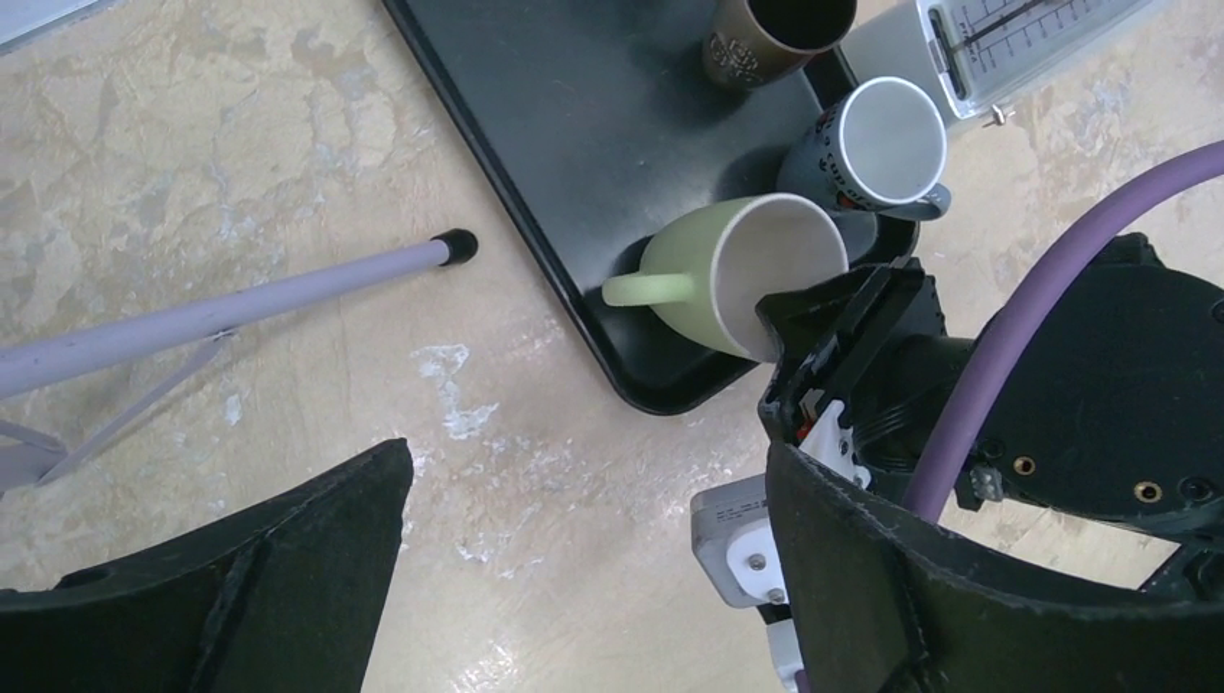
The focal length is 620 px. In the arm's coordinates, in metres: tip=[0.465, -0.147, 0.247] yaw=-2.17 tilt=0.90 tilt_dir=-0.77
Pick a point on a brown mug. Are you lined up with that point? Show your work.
Brown mug: at (741, 42)
Where the gripper would land, going straight down: (521, 406)
Offset right in the image ≈ 0.109 m
Offset up in the image ≈ 0.200 m
Image right, in the arm's axes = (cos(yaw), sin(yaw)) = (cos(-2.17), sin(-2.17)) = (-0.564, -0.826)
Image up, in the arm's axes = (-sin(yaw), cos(yaw)) = (0.826, -0.564)
Move = offset right × image right + offset up × image up = 0.109 × (-0.564, -0.826) + 0.200 × (0.826, -0.564) = (0.104, -0.203) m
New position = tip + move = (0.465, -0.147) + (0.104, -0.203) = (0.569, -0.350) m
Distance to move = √(0.104² + (-0.203)²) = 0.228 m
Lined up (within 0.02 m)? 0.228 ≥ 0.02, so no
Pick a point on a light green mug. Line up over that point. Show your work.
Light green mug: at (749, 249)
Where the gripper would land, going straight down: (521, 406)
Offset right in the image ≈ 0.115 m
Offset up in the image ≈ 0.087 m
Image right, in the arm's axes = (cos(yaw), sin(yaw)) = (cos(-2.17), sin(-2.17)) = (-0.564, -0.826)
Image up, in the arm's axes = (-sin(yaw), cos(yaw)) = (0.826, -0.564)
Move = offset right × image right + offset up × image up = 0.115 × (-0.564, -0.826) + 0.087 × (0.826, -0.564) = (0.007, -0.144) m
New position = tip + move = (0.465, -0.147) + (0.007, -0.144) = (0.472, -0.291) m
Distance to move = √(0.007² + (-0.144)²) = 0.144 m
Lined up already (within 0.02 m)? 0.144 ≥ 0.02, so no
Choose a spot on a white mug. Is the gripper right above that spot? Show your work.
White mug: at (878, 166)
Where the gripper would land, going straight down: (521, 406)
Offset right in the image ≈ 0.205 m
Offset up in the image ≈ 0.145 m
Image right, in the arm's axes = (cos(yaw), sin(yaw)) = (cos(-2.17), sin(-2.17)) = (-0.564, -0.826)
Image up, in the arm's axes = (-sin(yaw), cos(yaw)) = (0.826, -0.564)
Move = offset right × image right + offset up × image up = 0.205 × (-0.564, -0.826) + 0.145 × (0.826, -0.564) = (0.004, -0.251) m
New position = tip + move = (0.465, -0.147) + (0.004, -0.251) = (0.469, -0.398) m
Distance to move = √(0.004² + (-0.251)²) = 0.251 m
Lined up (within 0.02 m)? 0.251 ≥ 0.02, so no
